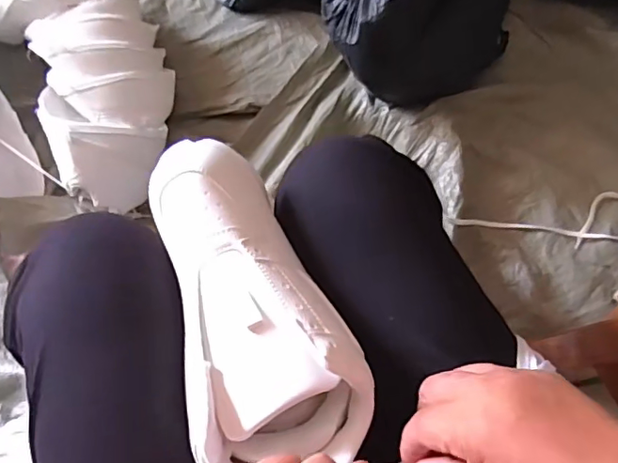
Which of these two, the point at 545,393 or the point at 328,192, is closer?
the point at 545,393

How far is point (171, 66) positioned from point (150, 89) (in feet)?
0.327

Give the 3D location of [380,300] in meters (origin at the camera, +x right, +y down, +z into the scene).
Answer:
(0.048, 0.045, 0.342)

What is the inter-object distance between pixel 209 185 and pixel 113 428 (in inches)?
6.36

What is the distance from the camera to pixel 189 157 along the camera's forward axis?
36.6 cm

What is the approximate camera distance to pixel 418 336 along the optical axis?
335mm

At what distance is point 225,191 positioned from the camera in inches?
14.00

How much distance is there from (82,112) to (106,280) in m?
0.577

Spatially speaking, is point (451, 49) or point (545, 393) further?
point (451, 49)

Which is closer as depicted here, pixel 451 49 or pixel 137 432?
pixel 137 432

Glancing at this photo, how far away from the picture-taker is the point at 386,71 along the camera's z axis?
0.814 m

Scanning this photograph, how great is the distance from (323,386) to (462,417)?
0.078 metres

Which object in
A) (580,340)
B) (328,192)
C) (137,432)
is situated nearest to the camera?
(137,432)

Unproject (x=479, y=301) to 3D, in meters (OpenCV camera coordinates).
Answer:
(0.128, 0.054, 0.389)

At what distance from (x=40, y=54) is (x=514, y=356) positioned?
83.1 cm

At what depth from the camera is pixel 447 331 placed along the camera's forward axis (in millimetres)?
342

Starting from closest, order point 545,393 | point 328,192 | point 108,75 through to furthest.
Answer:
point 545,393 → point 328,192 → point 108,75

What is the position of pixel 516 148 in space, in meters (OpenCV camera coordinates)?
(0.379, -0.148, 0.952)

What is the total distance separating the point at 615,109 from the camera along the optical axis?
99.0cm

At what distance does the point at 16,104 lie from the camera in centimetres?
96.8

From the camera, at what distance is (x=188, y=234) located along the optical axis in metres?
0.344

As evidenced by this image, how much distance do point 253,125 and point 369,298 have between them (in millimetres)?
635

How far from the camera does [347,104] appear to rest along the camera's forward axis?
0.950 metres
